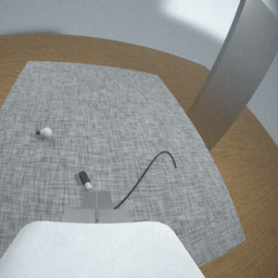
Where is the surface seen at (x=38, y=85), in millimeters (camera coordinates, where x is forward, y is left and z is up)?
(534, 380, 213)

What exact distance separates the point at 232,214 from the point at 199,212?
5.54 inches

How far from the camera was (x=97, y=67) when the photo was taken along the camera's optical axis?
78.9 centimetres

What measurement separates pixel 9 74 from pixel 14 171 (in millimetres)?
2156

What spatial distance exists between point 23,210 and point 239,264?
168.7 cm

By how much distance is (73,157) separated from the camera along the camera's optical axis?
387 mm

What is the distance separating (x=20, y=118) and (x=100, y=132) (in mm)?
251

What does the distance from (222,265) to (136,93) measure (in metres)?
1.434

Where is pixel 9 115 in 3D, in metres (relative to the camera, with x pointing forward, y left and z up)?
(0.394, 0.387, 0.076)

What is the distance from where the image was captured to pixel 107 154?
0.432 m

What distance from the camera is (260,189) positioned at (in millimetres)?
1799

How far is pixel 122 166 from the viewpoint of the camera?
1.396ft

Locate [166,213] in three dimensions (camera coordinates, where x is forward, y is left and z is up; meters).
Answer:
(0.375, -0.072, -0.177)

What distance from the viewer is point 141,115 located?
60.3 centimetres

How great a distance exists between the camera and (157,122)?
61.4cm

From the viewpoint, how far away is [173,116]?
680 millimetres

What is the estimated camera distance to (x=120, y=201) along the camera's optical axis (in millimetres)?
356
